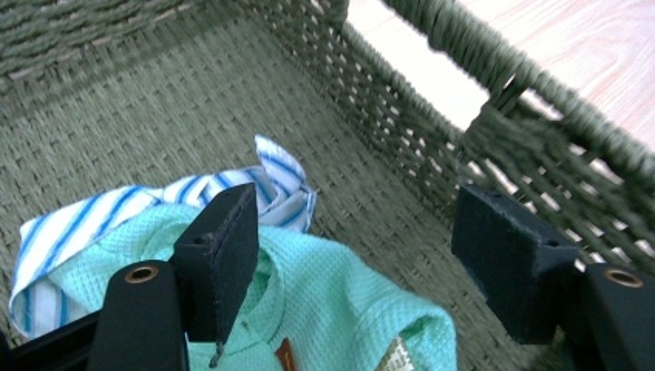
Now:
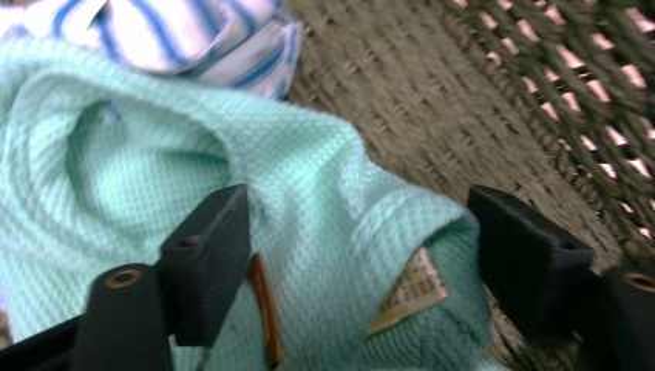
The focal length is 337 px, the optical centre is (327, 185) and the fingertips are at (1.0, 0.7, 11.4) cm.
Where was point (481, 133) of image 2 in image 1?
[434, 257]
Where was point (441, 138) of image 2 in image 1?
[407, 259]
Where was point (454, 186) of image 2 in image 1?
[420, 293]
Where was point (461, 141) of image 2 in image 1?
[422, 261]
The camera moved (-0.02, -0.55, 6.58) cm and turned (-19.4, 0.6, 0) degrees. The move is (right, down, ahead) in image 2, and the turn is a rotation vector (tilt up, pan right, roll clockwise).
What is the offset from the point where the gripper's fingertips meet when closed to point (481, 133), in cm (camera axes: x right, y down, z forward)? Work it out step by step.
Same point in image 1: (434, 257)
Lens distortion: small
Without the rotation = (434, 257) rotated by (19.4, -0.6, 0) degrees = (429, 142)
Disparity in x = 429 − 481 = -52 px
Pixels from centre = 429 − 327 = 102 px
Depth = (focal length × move right − pixels from centre × move ahead) ÷ disparity = (337 × (-0.02) − 102 × 6.58) ÷ (-52) = (-6.74 − 671.16) ÷ (-52) = -677.9 ÷ (-52) = 13.0 cm
Right of the camera = (x − centre x) × depth ÷ focal length = (481 − 327) × 13.0 ÷ 337 = 5.9 cm
Down from the camera = (y − centre y) × depth ÷ focal length = (133 − 185) × 13.0 ÷ 337 = -2.0 cm
Offset = (right, down, depth) − fingertips = (5.9, -2.0, 13.0) − (1.0, 0.7, 11.4) = (4.9, -2.7, 1.6) cm
Would closing now pinch that exact spot? no
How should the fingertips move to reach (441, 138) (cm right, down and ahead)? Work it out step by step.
Same point in image 1: (407, 259)
Lens distortion: small
Without the rotation = (407, 259) rotated by (19.4, -0.6, 0) degrees = (402, 143)
Disparity in x = 402 − 441 = -39 px
Pixels from centre = 402 − 327 = 75 px
Depth = (focal length × move right − pixels from centre × move ahead) ÷ disparity = (337 × (-0.02) − 75 × 6.58) ÷ (-39) = (-6.74 − 493.5) ÷ (-39) = -500.24 ÷ (-39) = 12.8 cm
Right of the camera = (x − centre x) × depth ÷ focal length = (441 − 327) × 12.8 ÷ 337 = 4.3 cm
Down from the camera = (y − centre y) × depth ÷ focal length = (138 − 185) × 12.8 ÷ 337 = -1.8 cm
Offset = (right, down, depth) − fingertips = (4.3, -1.8, 12.8) − (1.0, 0.7, 11.4) = (3.3, -2.5, 1.4) cm
Would closing now pinch that exact spot? no
